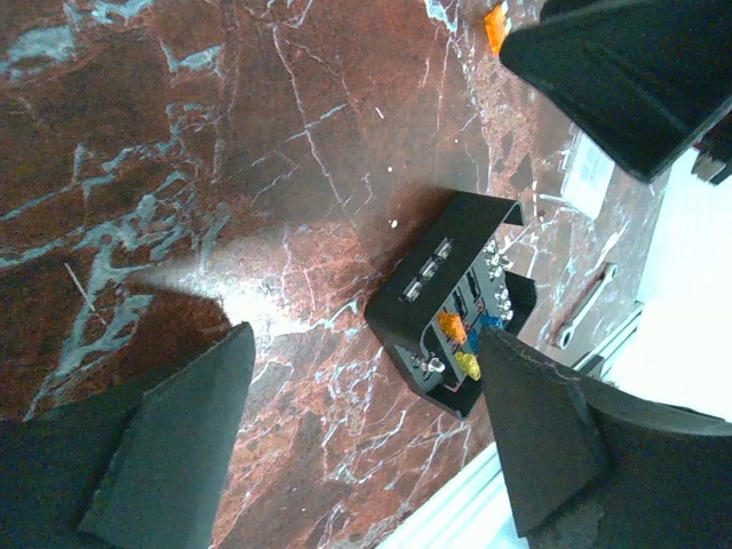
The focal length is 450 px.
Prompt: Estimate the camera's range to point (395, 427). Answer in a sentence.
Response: The depth is 25.0 centimeters.

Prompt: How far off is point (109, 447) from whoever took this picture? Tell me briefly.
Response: About 7.1 centimeters from the camera.

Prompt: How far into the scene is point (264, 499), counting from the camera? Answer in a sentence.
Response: Its depth is about 18.8 centimeters.

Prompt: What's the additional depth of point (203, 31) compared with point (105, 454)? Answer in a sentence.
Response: The gap is 4.8 centimeters.

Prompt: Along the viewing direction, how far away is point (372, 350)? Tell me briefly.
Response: Somewhere near 21.3 centimeters.

